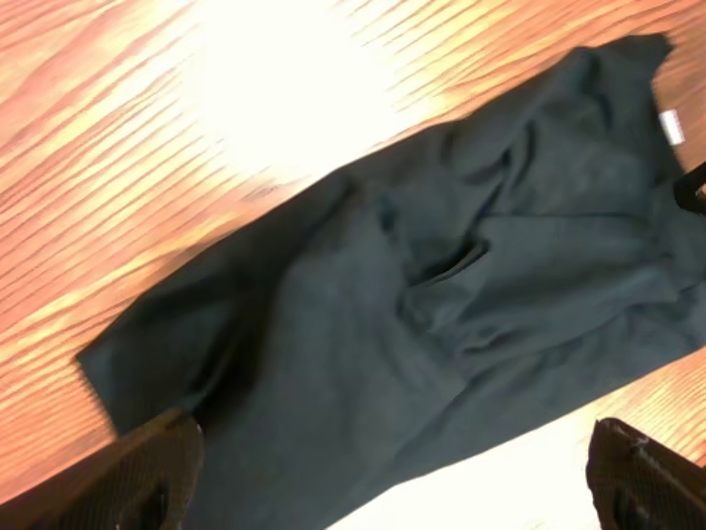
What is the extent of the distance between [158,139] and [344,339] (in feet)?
0.504

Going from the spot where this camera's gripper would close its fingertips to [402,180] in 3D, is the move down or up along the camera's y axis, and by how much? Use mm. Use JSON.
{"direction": "up", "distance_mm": 83}

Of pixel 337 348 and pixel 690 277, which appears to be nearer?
pixel 337 348

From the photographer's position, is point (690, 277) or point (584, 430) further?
point (584, 430)

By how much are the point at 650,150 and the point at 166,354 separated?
326mm

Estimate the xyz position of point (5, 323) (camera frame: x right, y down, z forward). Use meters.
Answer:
(-0.189, 0.032, 0.276)

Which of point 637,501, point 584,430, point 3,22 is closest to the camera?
point 637,501

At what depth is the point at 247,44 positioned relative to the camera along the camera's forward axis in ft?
0.909

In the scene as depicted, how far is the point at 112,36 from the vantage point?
267 millimetres

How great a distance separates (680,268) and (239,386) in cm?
31.1

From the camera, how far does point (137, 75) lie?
27.1 centimetres

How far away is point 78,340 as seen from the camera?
28.3 cm

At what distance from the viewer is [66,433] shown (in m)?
0.288

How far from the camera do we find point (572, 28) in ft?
1.004

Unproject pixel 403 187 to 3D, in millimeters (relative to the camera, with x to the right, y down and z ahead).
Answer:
(30, -44, 274)

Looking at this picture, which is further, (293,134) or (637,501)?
(293,134)

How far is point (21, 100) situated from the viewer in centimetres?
26.4

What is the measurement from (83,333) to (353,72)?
217 millimetres

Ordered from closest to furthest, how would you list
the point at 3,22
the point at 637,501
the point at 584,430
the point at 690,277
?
the point at 637,501 < the point at 3,22 < the point at 690,277 < the point at 584,430

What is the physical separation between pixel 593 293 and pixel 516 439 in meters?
0.123

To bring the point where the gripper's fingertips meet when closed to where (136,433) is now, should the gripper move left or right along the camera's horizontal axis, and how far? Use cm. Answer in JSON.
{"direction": "left", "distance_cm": 4.3}

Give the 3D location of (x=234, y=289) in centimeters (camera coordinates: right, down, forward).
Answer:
(-6.8, 1.4, 28.3)

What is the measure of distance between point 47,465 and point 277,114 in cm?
24.2

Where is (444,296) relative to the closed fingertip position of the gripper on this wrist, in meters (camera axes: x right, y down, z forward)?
(0.047, -0.015, 0.183)

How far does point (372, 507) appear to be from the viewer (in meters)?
0.325

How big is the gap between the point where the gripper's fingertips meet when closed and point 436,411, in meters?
0.227

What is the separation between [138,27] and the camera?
0.268m
